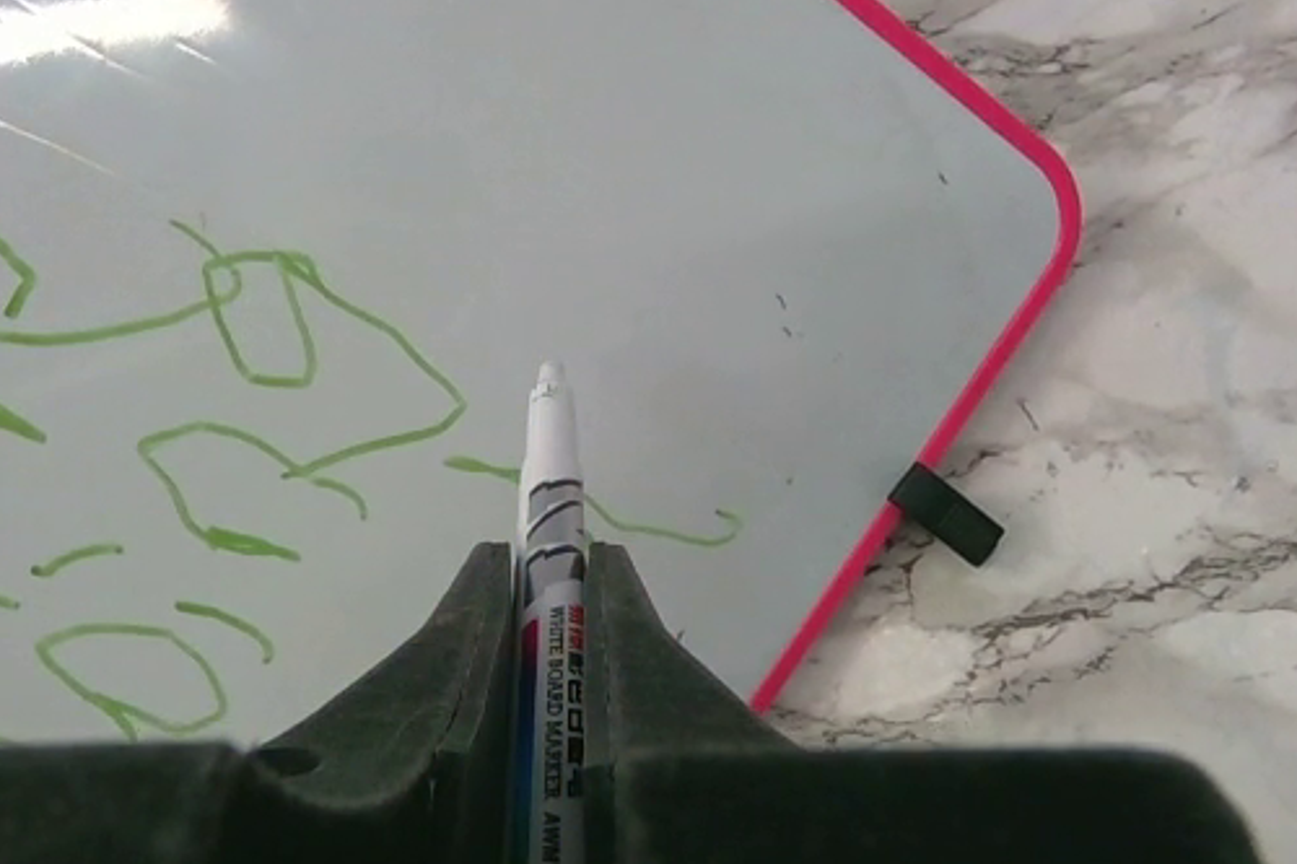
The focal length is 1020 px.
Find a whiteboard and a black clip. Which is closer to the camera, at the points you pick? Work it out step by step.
Whiteboard: at (216, 146), depth ≈ 22.5 cm
Black clip: at (924, 496), depth ≈ 27.3 cm
Depths: 22.5 < 27.3
Answer: whiteboard
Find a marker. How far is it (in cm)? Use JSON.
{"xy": [551, 566], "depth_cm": 12.9}
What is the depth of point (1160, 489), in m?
0.27
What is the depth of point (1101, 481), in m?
0.28
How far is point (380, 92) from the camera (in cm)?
22.6
